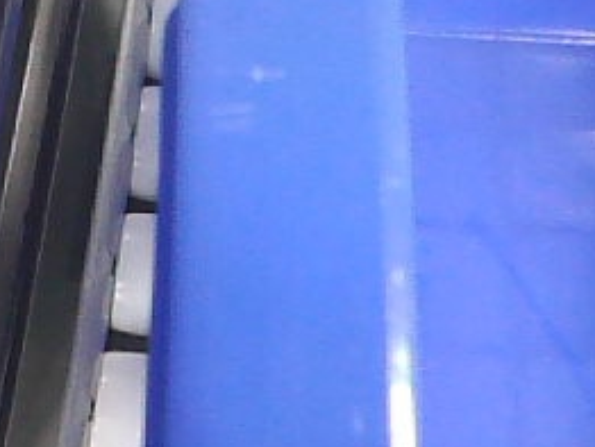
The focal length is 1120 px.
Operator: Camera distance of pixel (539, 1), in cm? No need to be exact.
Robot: approx. 30 centimeters
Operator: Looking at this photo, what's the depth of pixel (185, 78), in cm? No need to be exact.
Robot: approx. 11 centimeters
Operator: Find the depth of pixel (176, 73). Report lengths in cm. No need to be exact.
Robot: approx. 11 centimeters
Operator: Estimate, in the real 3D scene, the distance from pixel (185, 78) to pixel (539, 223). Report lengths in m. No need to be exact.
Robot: approx. 0.20 meters
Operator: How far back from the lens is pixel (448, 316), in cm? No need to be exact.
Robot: approx. 28 centimeters
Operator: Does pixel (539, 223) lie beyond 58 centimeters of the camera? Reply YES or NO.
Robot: NO
